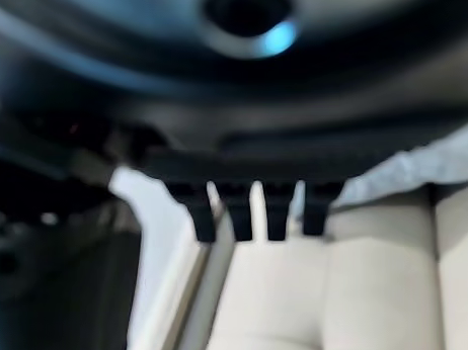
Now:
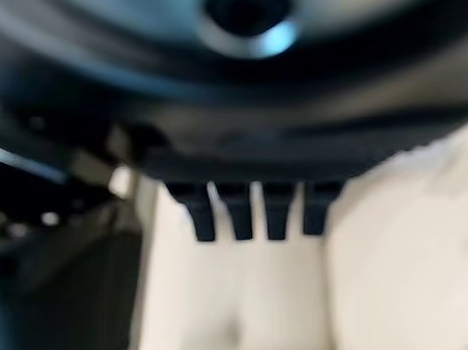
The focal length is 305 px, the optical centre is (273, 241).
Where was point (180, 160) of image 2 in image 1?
on the gripper
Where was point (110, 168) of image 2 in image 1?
on the gripper
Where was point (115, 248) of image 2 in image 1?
on the gripper
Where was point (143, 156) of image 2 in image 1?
on the gripper
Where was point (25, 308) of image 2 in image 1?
on the gripper
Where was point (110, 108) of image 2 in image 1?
on the gripper
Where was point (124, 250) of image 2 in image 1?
on the gripper
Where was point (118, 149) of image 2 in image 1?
on the gripper
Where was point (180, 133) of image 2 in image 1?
on the gripper
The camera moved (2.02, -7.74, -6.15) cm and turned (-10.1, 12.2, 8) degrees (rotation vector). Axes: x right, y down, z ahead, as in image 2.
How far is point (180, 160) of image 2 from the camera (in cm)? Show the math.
Match in image 1: it moves with the camera, so can't triangulate
Depth by eye ≈ 7.1 cm
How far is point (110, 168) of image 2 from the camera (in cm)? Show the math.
Match in image 1: it moves with the camera, so can't triangulate
Depth by eye ≈ 6.5 cm
